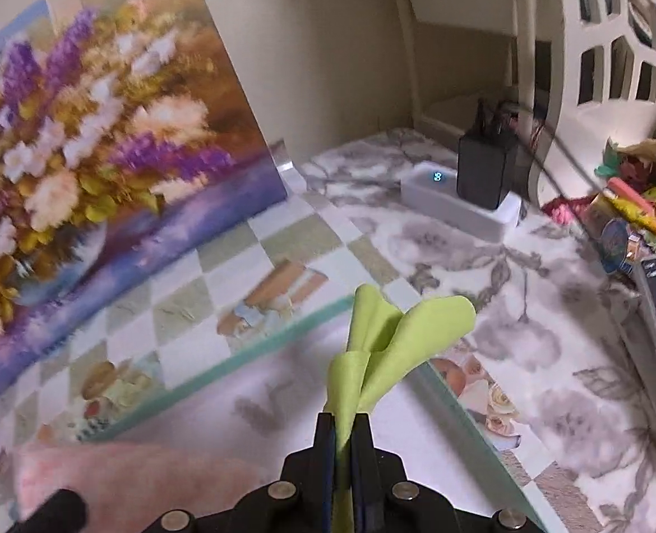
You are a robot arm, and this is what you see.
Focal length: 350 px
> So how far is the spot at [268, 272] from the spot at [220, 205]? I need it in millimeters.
roughly 114 millimeters
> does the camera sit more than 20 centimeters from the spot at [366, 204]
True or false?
true
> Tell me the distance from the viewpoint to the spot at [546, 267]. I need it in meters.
Approximately 0.259 meters.
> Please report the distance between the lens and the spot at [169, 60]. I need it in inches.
About 11.4 inches.
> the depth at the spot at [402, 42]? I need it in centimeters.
Looks like 43.6 centimeters.
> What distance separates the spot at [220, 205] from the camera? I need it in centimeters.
37.1 centimeters.
